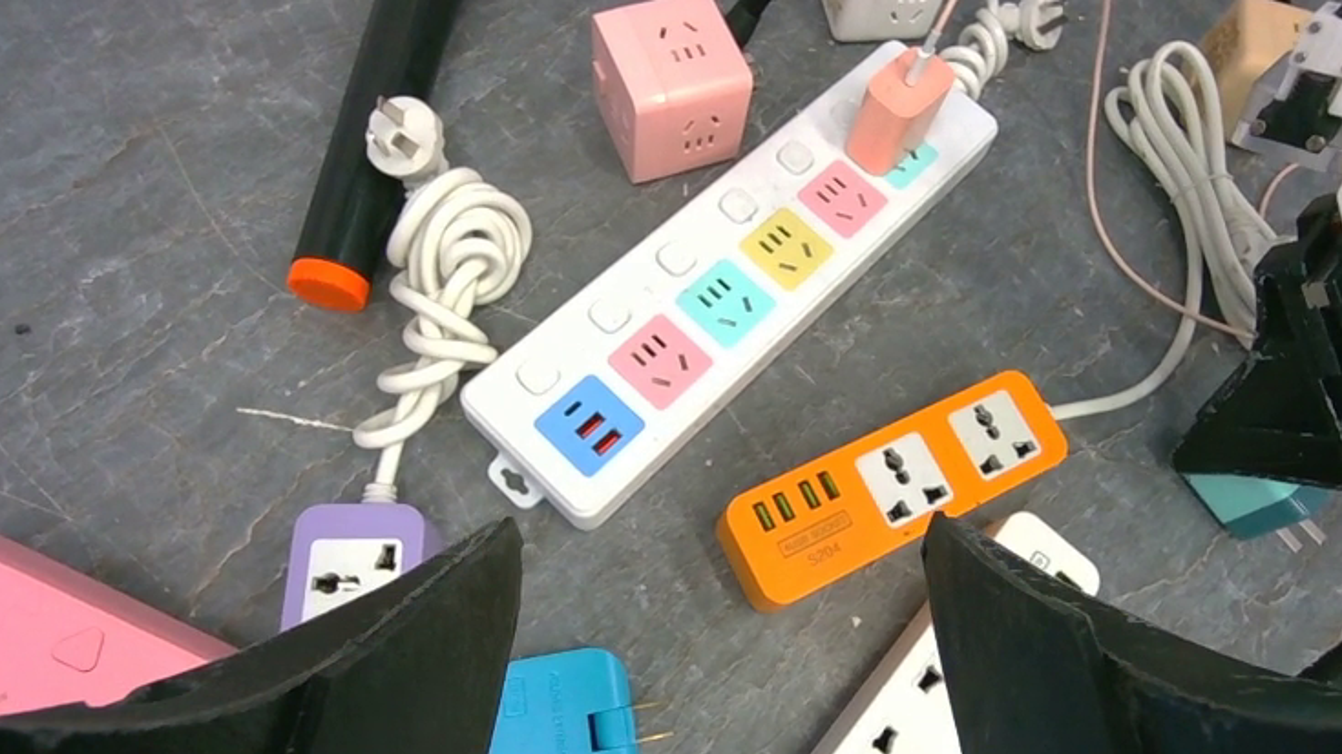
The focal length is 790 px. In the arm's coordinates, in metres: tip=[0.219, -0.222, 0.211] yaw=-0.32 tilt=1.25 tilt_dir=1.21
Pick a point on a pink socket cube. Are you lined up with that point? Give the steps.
Pink socket cube: at (672, 72)
Where the gripper would land if lowered vertically: (670, 654)
Error right in the picture ≈ -0.009 m
Error up in the picture ≈ 0.250 m
Picture right, in the arm's axes = (cos(yaw), sin(yaw)) = (cos(-0.32), sin(-0.32)) = (0.949, -0.315)
Picture up, in the arm's axes = (-sin(yaw), cos(yaw)) = (0.315, 0.949)
Move = error right × picture right + error up × picture up = -0.009 × (0.949, -0.315) + 0.250 × (0.315, 0.949) = (0.070, 0.240) m
Goal = tip + move = (0.219, -0.222) + (0.070, 0.240) = (0.289, 0.018) m
Length of the move = √(0.070² + 0.240²) = 0.250 m
Lined up (within 0.02 m)? 0.250 ≥ 0.02, so no
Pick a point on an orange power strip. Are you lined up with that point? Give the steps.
Orange power strip: at (806, 528)
Where the gripper would land if lowered vertically: (670, 654)
Error right in the picture ≈ 0.053 m
Error up in the picture ≈ 0.048 m
Picture right, in the arm's axes = (cos(yaw), sin(yaw)) = (cos(-0.32), sin(-0.32)) = (0.949, -0.315)
Picture up, in the arm's axes = (-sin(yaw), cos(yaw)) = (0.315, 0.949)
Move = error right × picture right + error up × picture up = 0.053 × (0.949, -0.315) + 0.048 × (0.315, 0.949) = (0.065, 0.029) m
Goal = tip + move = (0.219, -0.222) + (0.065, 0.029) = (0.284, -0.193) m
Length of the move = √(0.065² + 0.029²) = 0.071 m
Lined up (within 0.02 m)? 0.071 ≥ 0.02, so no
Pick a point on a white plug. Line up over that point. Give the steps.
White plug: at (402, 136)
Where the gripper would land if lowered vertically: (670, 654)
Error right in the picture ≈ -0.124 m
Error up in the picture ≈ 0.210 m
Picture right, in the arm's axes = (cos(yaw), sin(yaw)) = (cos(-0.32), sin(-0.32)) = (0.949, -0.315)
Picture up, in the arm's axes = (-sin(yaw), cos(yaw)) = (0.315, 0.949)
Move = error right × picture right + error up × picture up = -0.124 × (0.949, -0.315) + 0.210 × (0.315, 0.949) = (-0.052, 0.238) m
Goal = tip + move = (0.219, -0.222) + (-0.052, 0.238) = (0.167, 0.016) m
Length of the move = √((-0.052)² + 0.238²) = 0.244 m
Lined up before moving (within 0.02 m)? 0.244 ≥ 0.02, so no
